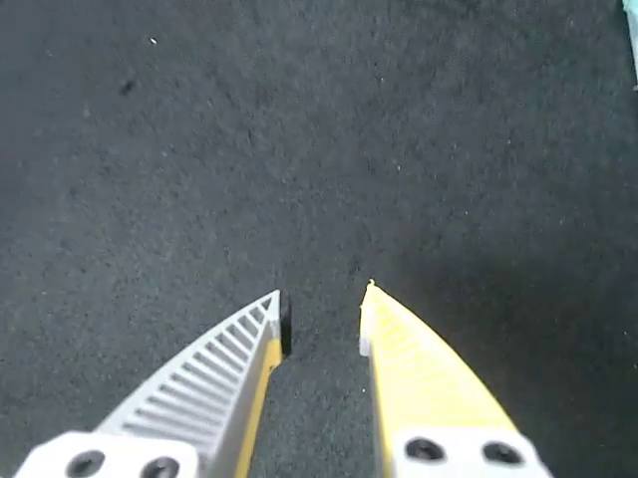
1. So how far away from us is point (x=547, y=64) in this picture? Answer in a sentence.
Along the camera's viewing axis, point (x=547, y=64) is 190mm out.
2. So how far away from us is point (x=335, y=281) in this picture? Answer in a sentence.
Along the camera's viewing axis, point (x=335, y=281) is 201mm out.
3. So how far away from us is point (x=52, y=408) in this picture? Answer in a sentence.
Along the camera's viewing axis, point (x=52, y=408) is 219mm out.
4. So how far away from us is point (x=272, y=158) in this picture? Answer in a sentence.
Along the camera's viewing axis, point (x=272, y=158) is 204mm out.
